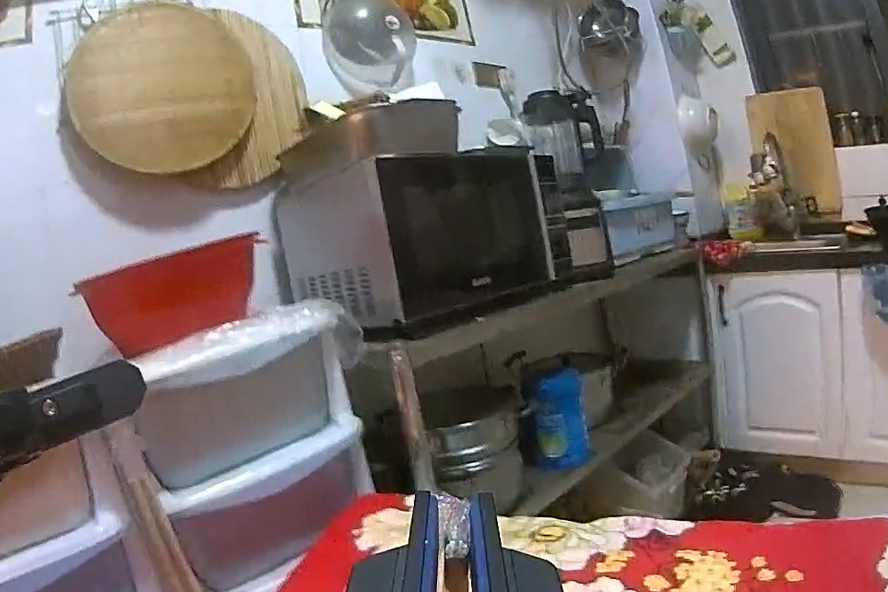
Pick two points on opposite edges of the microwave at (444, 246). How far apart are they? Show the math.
Actual size ≈ 27.8 cm
Endpoints: (418, 154), (465, 317)
Size in pixels = sqrt((465 - 418)^2 + (317 - 154)^2) = 170 px
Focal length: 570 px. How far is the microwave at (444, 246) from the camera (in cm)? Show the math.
Distance = focal length * actual size / size in pixels = 570 * 27.8 / 170 = 93.2 cm
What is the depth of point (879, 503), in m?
1.283
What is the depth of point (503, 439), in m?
0.970
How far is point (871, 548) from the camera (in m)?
0.406
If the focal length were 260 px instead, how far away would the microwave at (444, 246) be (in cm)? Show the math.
Distance = focal length * actual size / size in pixels = 260 * 27.8 / 170 = 42.5 cm
